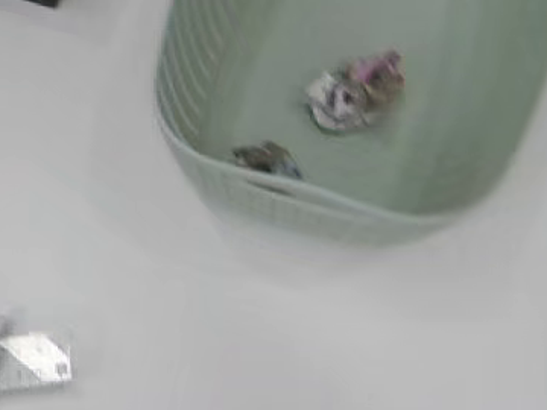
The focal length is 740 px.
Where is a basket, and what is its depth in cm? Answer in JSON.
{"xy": [259, 25], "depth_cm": 40.2}
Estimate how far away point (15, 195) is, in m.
0.385
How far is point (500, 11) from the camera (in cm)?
38.0
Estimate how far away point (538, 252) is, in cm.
37.7
